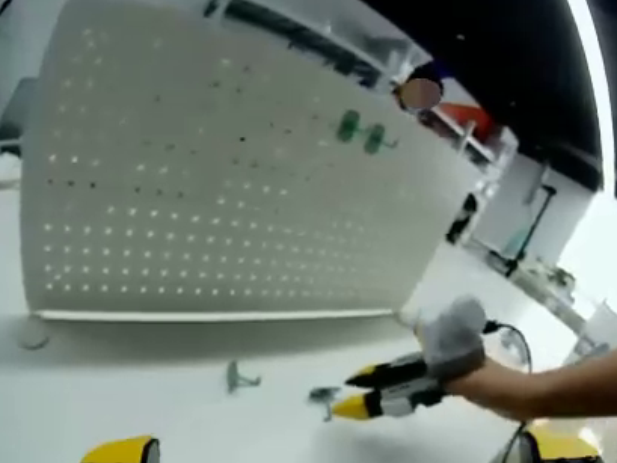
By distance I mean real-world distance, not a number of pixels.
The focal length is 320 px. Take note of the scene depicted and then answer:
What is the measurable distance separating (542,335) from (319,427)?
1.176 meters

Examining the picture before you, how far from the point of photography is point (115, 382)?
10.89 inches

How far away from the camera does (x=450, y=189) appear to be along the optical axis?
58.1 centimetres

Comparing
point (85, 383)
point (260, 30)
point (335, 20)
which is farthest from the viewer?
point (335, 20)

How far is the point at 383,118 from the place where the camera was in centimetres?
43.0

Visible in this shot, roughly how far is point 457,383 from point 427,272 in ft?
2.919

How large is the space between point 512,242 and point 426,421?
2.124 m

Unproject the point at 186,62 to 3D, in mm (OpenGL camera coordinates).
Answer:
(-126, 177, -280)

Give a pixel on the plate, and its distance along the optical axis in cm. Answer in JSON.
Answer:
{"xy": [183, 175], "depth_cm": 33.8}

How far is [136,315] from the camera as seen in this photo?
37.9cm

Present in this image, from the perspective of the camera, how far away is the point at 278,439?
0.293 meters

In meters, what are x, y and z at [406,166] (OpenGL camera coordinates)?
(0.155, 0.108, -0.496)

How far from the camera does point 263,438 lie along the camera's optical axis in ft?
0.944

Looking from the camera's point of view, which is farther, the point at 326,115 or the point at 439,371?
the point at 326,115

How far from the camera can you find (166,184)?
0.332 meters

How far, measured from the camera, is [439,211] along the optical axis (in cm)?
59.7

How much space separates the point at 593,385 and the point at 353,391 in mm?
318

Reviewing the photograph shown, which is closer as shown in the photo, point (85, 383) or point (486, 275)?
point (85, 383)
